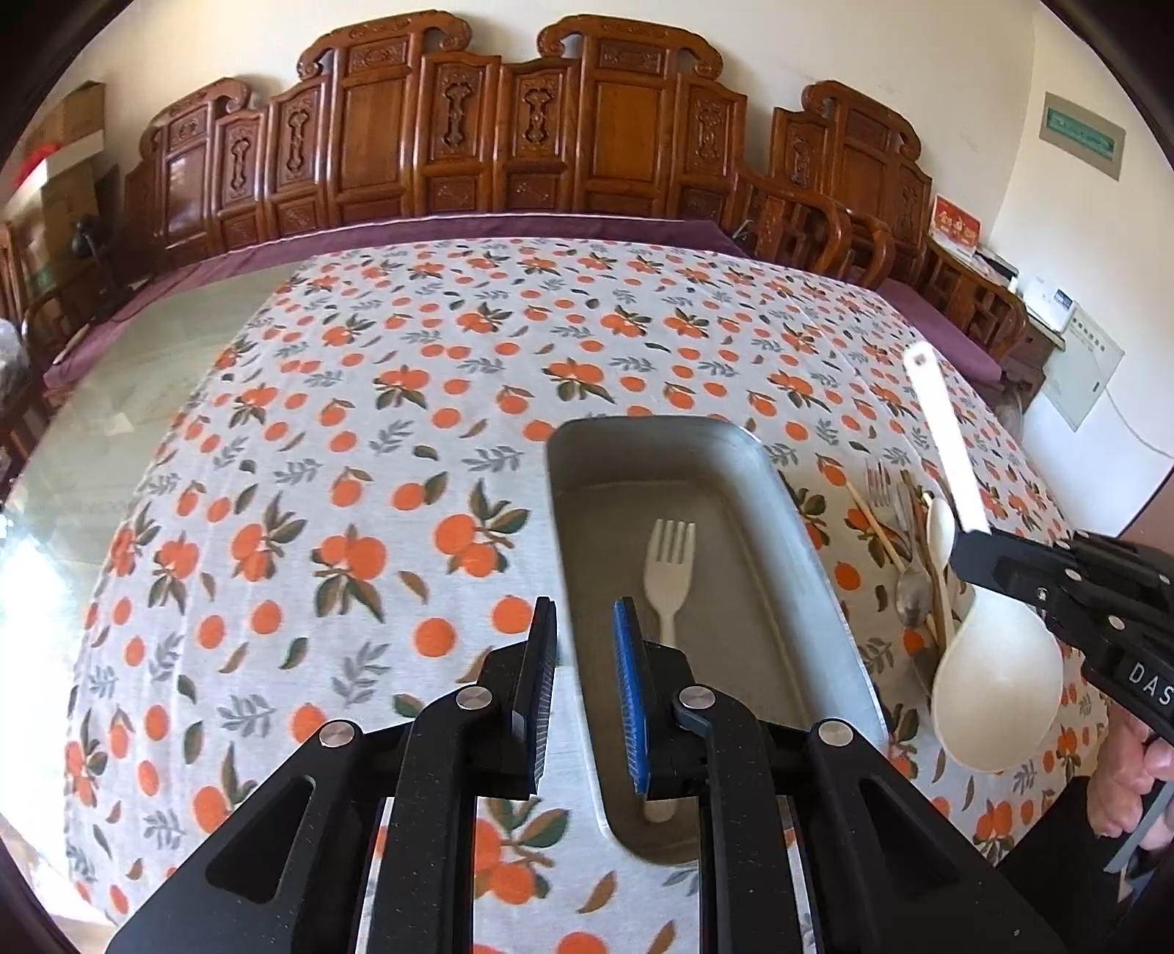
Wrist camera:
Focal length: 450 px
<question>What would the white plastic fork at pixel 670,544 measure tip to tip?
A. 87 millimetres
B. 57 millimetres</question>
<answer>B. 57 millimetres</answer>
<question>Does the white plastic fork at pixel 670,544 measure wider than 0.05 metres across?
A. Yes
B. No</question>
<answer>B. No</answer>
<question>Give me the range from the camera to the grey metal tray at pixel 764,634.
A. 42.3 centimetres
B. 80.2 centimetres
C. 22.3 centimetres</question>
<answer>C. 22.3 centimetres</answer>
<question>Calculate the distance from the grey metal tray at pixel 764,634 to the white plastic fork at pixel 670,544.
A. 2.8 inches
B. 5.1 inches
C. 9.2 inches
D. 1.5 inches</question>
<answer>A. 2.8 inches</answer>
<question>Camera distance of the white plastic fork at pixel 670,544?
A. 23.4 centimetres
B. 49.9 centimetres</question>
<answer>A. 23.4 centimetres</answer>
